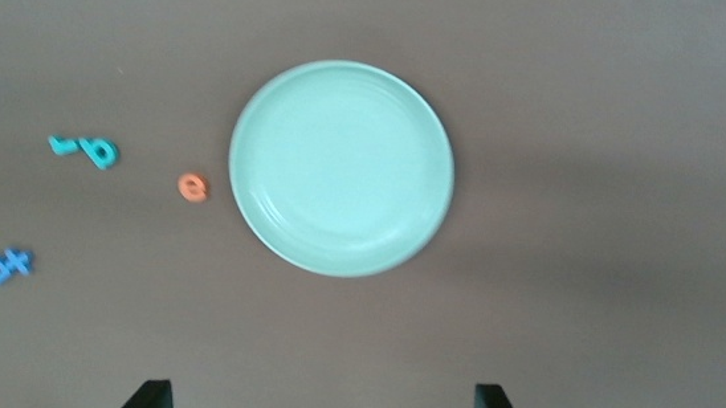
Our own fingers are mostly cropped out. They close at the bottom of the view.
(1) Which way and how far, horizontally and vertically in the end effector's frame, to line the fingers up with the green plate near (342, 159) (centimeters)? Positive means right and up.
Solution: [-0.4, 6.9]
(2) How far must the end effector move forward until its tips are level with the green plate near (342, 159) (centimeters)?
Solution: 31.9
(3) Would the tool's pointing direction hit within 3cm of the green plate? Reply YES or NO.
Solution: NO
